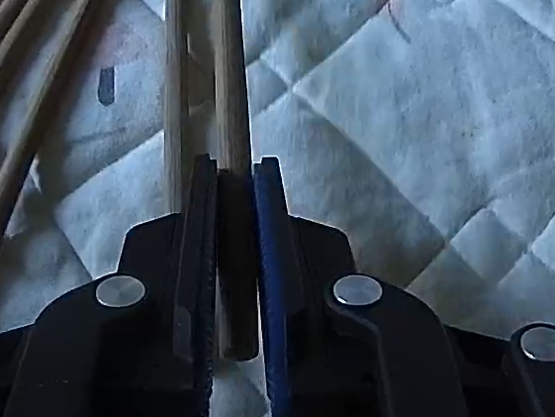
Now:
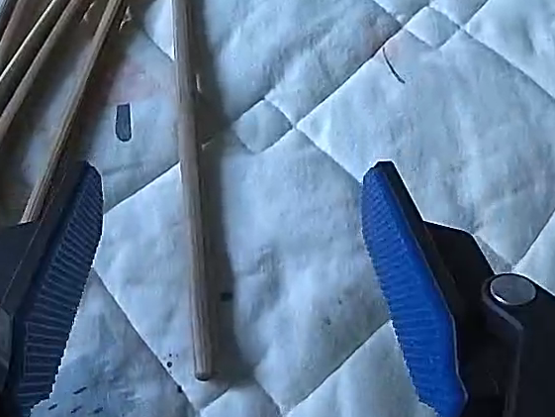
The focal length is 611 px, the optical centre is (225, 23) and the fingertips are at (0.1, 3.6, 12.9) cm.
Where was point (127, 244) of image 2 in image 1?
[105, 216]
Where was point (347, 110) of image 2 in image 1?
[348, 71]
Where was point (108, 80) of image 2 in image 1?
[92, 42]
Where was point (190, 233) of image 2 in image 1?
[172, 205]
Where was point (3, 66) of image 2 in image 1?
out of view
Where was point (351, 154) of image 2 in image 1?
[351, 118]
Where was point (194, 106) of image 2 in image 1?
[182, 68]
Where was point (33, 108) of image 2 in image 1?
[12, 73]
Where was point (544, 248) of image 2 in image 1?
out of view
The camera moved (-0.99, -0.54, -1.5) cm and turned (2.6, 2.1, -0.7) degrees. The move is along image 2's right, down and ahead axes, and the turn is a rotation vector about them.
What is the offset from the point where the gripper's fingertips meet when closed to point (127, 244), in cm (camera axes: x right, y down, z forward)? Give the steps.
In image 1: (105, 216)
Lens distortion: noticeable, but triangulation still works here
With the camera's turn undone = (105, 216) rotated by (-2.6, -2.1, 0.7) degrees = (77, 247)
Disparity in x = 77 - 127 = -50 px
Pixels from centre = 77 - 225 = -148 px
Depth = (focal length * move right - pixels from centre * move ahead) / disparity = (611 * (-0.99) - (-148) * (-1.5)) / (-50) = (-604.89 - 222) / (-50) = -826.89 / (-50) = 16.5 cm
Right of the camera ≈ -2.8 cm
Down from the camera ≈ 6.3 cm
Offset = (right, down, depth) - fingertips = (-2.8, 6.3, 16.5) - (0.1, 3.6, 12.9) = (-2.9, 2.7, 3.6) cm
Is that point where the fingertips would close? no
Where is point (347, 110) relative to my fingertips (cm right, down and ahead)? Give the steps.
In image 1: (348, 71)
Lens distortion: too large to triangulate
Depth ≈ 19.0 cm
Right of the camera = (x - centre x) * depth / focal length = (347 - 225) * 19.0 / 611 = 3.8 cm
Down from the camera = (y - centre y) * depth / focal length = (110 - 23) * 19.0 / 611 = 2.7 cm
Offset = (right, down, depth) - fingertips = (3.8, 2.7, 19.0) - (0.1, 3.6, 12.9) = (3.7, -0.9, 6.1) cm
Is that point where the fingertips would close? no
